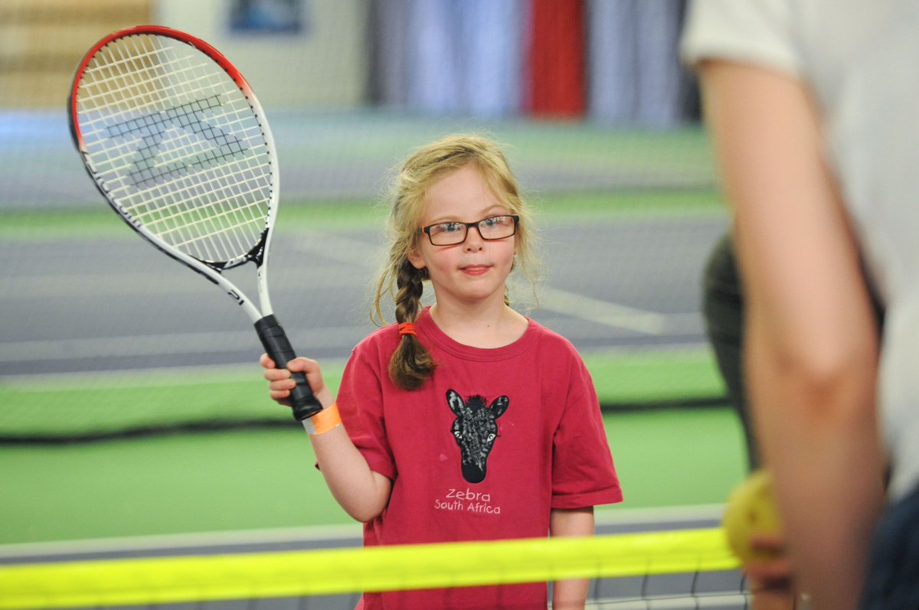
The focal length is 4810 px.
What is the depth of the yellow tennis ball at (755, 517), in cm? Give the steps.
Edge pixels: (750, 474), (770, 559)
True span ≈ 9.2 cm
Span in pixels = √((770 - 750)² + (559 - 474)²) = 87 px
Distance from the camera = focal length × true span / span in pixels = 4810 × 9.2 / 87 = 508.6 cm
